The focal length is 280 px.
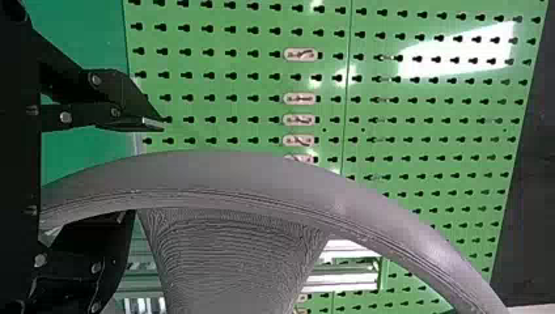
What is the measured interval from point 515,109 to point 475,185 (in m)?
0.223

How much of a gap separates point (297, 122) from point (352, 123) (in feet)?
0.454

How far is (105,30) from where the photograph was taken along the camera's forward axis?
555 millimetres

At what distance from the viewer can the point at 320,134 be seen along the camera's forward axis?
69.5cm

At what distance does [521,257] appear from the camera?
941mm

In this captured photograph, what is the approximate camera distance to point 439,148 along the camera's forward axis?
2.424 ft

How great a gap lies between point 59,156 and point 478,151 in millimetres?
981

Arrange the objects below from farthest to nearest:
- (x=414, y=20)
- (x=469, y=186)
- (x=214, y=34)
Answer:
1. (x=469, y=186)
2. (x=414, y=20)
3. (x=214, y=34)

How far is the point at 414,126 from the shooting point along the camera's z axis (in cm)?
72.0

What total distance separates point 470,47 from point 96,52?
0.855m

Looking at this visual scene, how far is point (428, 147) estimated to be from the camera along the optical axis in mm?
735

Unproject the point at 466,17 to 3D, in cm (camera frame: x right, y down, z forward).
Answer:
(46.4, -34.5, 68.3)

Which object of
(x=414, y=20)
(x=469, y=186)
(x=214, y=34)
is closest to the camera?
(x=214, y=34)

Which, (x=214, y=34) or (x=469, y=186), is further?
(x=469, y=186)

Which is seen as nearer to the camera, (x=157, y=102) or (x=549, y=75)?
(x=157, y=102)

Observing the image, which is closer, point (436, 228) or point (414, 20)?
point (414, 20)

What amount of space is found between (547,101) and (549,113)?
0.121 ft

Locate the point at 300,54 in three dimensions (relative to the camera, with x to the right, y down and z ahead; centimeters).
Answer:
(5.5, -24.3, 65.4)

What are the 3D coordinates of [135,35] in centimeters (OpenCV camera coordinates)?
(-30.6, -26.7, 60.8)

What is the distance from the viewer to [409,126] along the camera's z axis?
2.356ft

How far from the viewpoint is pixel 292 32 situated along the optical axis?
0.657 m

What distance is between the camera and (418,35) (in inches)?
26.79

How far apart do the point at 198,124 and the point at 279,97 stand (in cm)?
20.1
